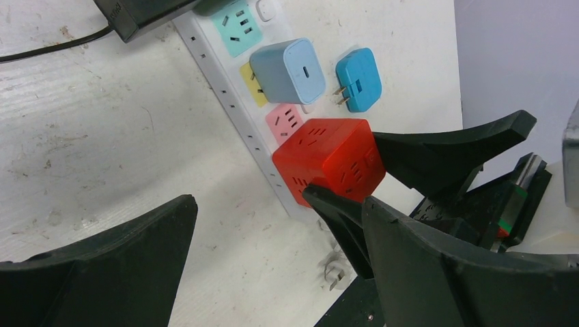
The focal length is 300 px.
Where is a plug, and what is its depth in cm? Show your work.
Location: (356, 69)
Opposite edges: (349, 54), (363, 111)
Size in pixels = √((363 - 349)² + (111 - 54)²) = 59 px
Actual size ≈ 6.6 cm
Depth = focal length · actual size / size in pixels = 300 · 6.6 / 59 = 33.6 cm
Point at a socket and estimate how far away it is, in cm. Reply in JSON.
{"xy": [234, 20], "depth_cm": 21.0}
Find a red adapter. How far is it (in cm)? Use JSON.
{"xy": [328, 156], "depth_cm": 20.7}
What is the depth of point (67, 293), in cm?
6.4
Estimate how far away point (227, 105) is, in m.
0.238
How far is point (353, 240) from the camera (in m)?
0.213
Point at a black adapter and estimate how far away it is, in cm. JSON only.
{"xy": [133, 16], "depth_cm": 13.4}
